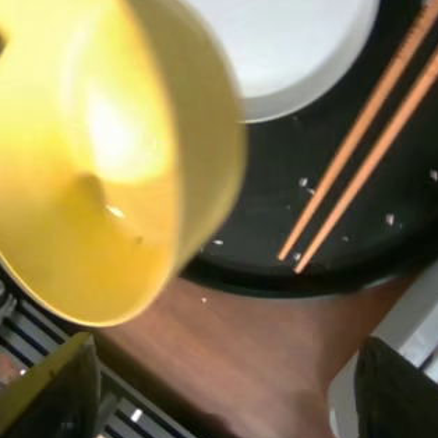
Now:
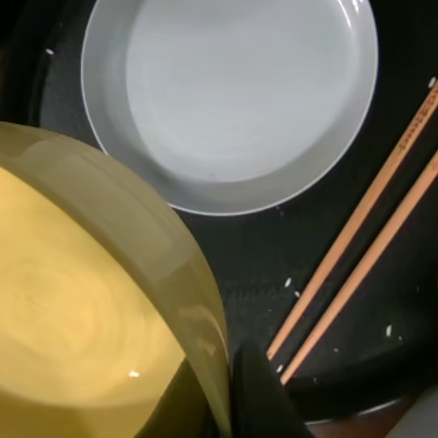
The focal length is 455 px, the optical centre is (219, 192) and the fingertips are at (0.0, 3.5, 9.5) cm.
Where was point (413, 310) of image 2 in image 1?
[411, 201]
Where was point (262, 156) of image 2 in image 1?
[279, 74]
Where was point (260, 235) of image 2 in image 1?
[278, 142]
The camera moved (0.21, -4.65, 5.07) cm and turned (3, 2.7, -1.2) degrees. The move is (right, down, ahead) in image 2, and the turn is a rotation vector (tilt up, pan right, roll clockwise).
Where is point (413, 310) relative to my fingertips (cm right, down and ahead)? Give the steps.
Same point in image 1: (411, 201)
Lens distortion: small
With the camera's turn undone = (411, 201) rotated by (-3, -2.7, 1.2) degrees = (386, 228)
Parallax in y = 228 - 310 = -82 px
Pixels from centre = 228 - 192 = 36 px
Depth = (focal length · move down - pixels from centre · move ahead) / parallax = (455 · (-4.65) - 36 · 5.07) / (-82) = (-2115.75 - 182.52) / (-82) = -2298.27 / (-82) = 28.0 cm
Right of the camera ≈ 12.1 cm
Down from the camera ≈ 7.3 cm
From the fingertips = (right, down, depth) - fingertips = (12.1, 7.3, 28.0) - (0.0, 3.5, 9.5) = (12.1, 3.8, 18.5) cm
Would closing now pinch that exact spot? no
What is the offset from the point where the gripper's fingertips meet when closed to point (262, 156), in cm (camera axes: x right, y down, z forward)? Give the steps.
Same point in image 1: (279, 74)
Lens distortion: small
With the camera's turn undone = (279, 74) rotated by (-3, -2.7, 1.2) degrees = (259, 101)
Parallax in y = 101 - 156 = -55 px
Pixels from centre = 101 - 192 = -91 px
Depth = (focal length · move down - pixels from centre · move ahead) / parallax = (455 · (-4.65) - (-91) · 5.07) / (-55) = (-2115.75 - (-461.37)) / (-55) = -1654.38 / (-55) = 30.1 cm
Right of the camera = (x - centre x) · depth / focal length = (262 - 219) · 30.1 / 455 = 2.8 cm
Down from the camera = (y - centre y) · depth / focal length = (156 - 192) · 30.1 / 455 = -2.4 cm
From the fingertips = (right, down, depth) - fingertips = (2.8, -2.4, 30.1) - (0.0, 3.5, 9.5) = (2.8, -5.9, 20.6) cm
Would closing now pinch that exact spot? no
